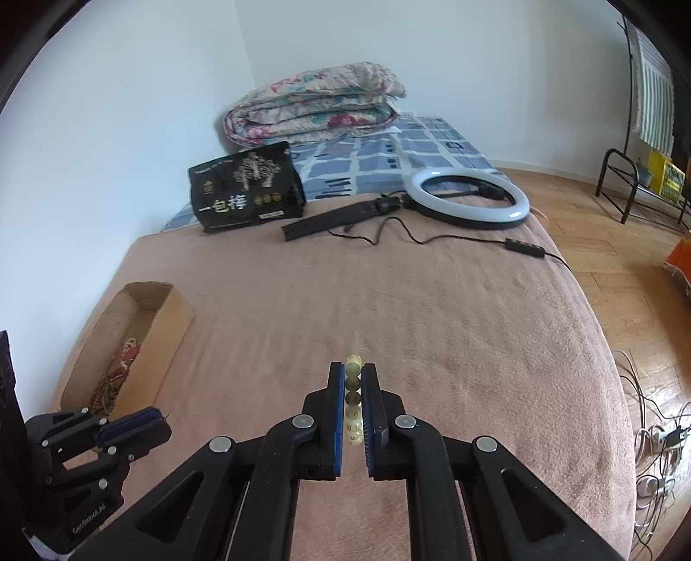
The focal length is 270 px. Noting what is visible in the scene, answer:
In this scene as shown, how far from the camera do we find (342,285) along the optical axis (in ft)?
1.145

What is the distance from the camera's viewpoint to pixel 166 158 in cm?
64.9

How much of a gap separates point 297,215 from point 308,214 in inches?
0.84

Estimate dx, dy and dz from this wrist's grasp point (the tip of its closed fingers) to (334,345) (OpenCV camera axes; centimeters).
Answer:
(-1.5, 1.3, 15.9)

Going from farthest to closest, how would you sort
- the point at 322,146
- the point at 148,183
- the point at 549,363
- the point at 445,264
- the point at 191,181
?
the point at 322,146
the point at 148,183
the point at 191,181
the point at 445,264
the point at 549,363

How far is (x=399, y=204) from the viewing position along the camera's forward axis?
1.495ft

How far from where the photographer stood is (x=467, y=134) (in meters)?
1.218

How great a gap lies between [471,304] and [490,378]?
0.098 metres

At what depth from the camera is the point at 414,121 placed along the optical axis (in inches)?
43.24

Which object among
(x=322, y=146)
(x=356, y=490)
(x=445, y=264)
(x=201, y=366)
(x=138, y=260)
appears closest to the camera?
(x=356, y=490)

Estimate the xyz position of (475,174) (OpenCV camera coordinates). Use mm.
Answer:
(297, -292, 516)

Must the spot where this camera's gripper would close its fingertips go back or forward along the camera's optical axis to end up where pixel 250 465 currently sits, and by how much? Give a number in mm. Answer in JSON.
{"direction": "back", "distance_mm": 66}

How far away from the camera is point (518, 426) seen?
190mm

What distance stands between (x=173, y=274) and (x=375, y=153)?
669 mm

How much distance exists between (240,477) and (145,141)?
95.0 cm

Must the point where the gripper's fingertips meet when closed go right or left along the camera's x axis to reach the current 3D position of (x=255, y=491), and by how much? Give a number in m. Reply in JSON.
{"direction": "left", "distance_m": 0.023}

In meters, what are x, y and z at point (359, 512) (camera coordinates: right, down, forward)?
(0.010, 0.178, 0.169)

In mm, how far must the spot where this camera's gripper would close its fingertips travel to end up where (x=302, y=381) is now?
150

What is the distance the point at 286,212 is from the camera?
48.1cm

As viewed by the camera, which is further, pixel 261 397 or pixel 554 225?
pixel 554 225

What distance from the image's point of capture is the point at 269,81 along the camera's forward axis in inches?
42.37

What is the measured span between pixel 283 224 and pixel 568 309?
1.628 feet

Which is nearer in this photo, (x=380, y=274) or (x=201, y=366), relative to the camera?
(x=201, y=366)

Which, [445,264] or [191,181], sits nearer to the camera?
[445,264]

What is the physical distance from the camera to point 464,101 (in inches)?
41.95

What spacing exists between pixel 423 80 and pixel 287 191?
124.6 cm

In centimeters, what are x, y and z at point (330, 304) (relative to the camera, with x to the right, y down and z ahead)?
(-2.1, 0.6, 32.9)
